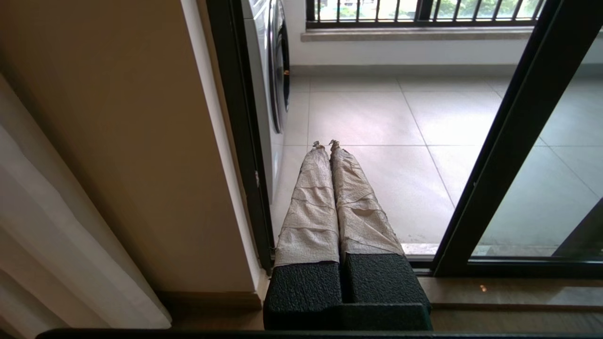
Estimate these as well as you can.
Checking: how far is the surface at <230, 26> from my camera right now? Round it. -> 57 cm
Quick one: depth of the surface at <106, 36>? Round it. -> 52 cm
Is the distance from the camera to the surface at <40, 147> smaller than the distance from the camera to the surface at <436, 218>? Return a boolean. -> true
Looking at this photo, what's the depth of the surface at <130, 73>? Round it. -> 57 cm
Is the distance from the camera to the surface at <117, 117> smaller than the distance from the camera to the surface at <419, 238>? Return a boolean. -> true
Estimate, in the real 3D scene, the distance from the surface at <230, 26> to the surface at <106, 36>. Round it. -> 21 cm
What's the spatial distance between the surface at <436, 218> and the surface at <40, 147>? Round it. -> 147 cm
